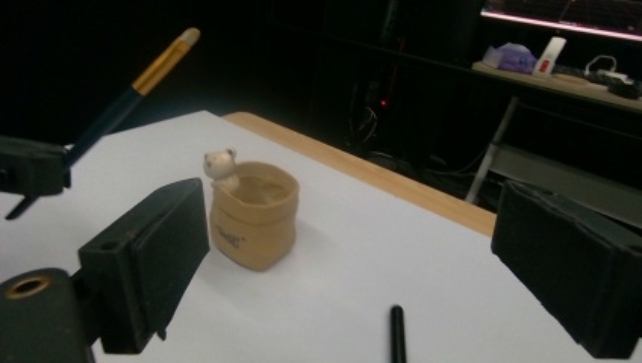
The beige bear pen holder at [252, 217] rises 0.098 metres from the table.
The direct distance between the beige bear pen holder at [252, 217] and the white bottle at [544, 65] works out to 1.142 metres.
